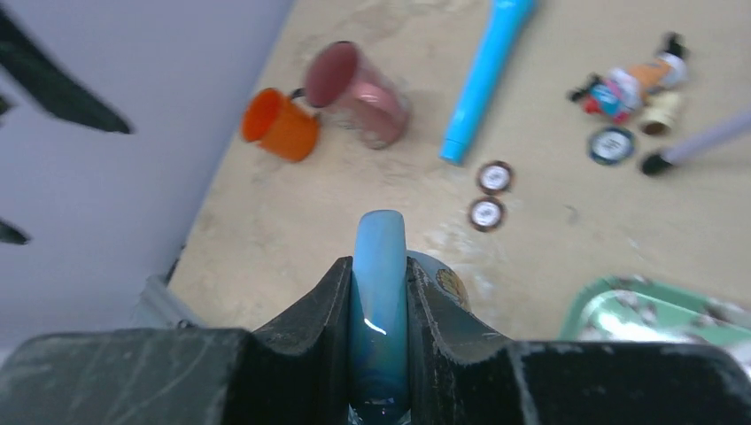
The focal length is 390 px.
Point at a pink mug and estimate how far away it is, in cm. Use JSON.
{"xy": [348, 88], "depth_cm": 41.4}
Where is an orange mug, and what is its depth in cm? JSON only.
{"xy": [277, 126], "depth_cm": 53.7}
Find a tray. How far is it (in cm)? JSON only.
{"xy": [627, 309], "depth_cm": 31.6}
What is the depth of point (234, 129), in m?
0.81
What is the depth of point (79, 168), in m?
0.63
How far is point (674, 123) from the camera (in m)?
0.34
